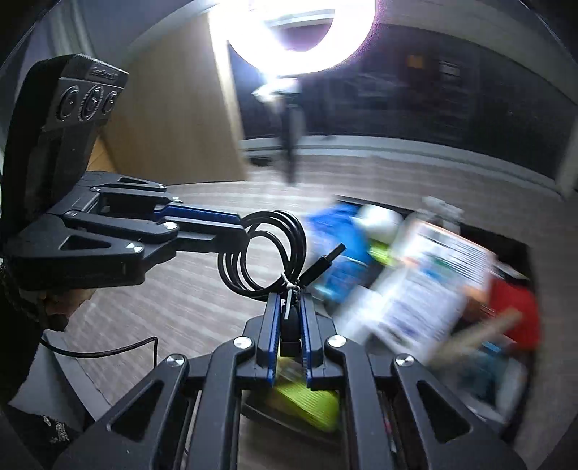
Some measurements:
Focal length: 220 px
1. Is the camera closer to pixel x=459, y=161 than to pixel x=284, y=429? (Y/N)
N
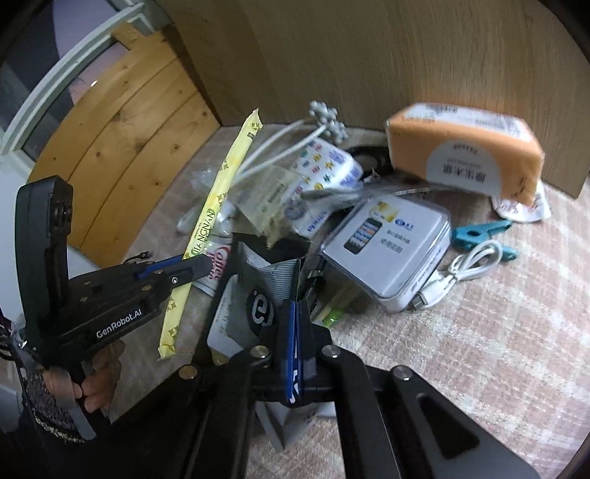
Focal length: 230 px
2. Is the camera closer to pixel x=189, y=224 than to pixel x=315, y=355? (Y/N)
N
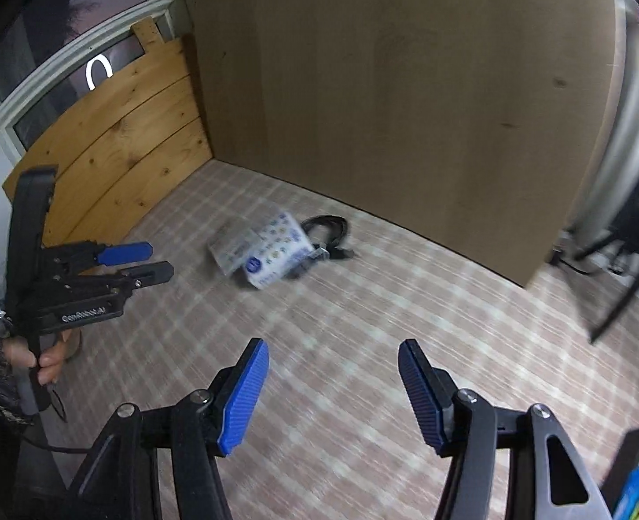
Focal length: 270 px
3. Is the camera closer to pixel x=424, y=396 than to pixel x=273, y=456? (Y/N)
Y
